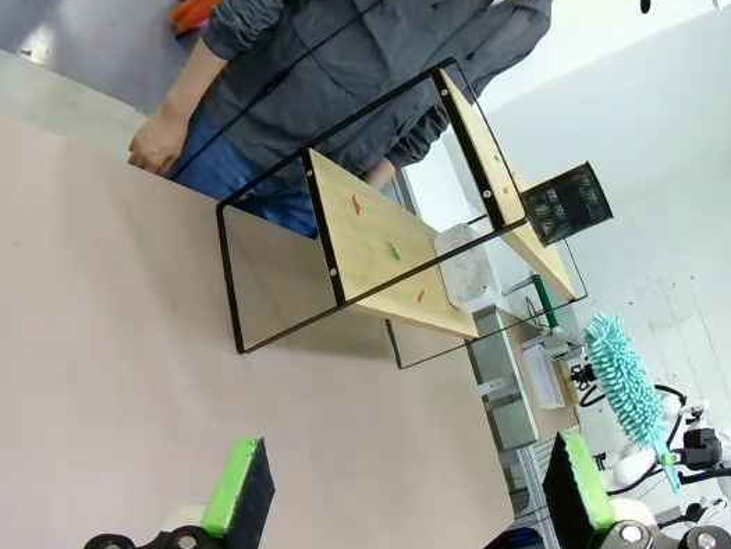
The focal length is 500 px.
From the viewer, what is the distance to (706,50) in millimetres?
2389

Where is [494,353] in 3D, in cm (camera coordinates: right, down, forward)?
(59.4, 35.6, 222.9)

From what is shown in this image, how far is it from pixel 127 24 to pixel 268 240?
1920 mm

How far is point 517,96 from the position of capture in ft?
8.502

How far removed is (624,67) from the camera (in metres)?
2.518

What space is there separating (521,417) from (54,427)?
204.1 centimetres

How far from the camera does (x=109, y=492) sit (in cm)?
37.5

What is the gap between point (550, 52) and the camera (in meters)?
2.328

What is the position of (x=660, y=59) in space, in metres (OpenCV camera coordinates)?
(1.726, -1.327, 2.457)

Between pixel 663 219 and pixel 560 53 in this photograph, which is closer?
pixel 560 53

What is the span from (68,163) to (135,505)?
1.227 feet

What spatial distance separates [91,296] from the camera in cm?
45.8

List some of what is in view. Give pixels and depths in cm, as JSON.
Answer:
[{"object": "shelf", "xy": [352, 223], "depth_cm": 60.9}]

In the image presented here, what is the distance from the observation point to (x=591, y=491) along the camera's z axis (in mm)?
104

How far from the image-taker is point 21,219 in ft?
1.371

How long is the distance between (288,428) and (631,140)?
3411 mm

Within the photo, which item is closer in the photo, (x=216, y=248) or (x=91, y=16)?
(x=216, y=248)

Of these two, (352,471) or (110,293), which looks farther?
(352,471)
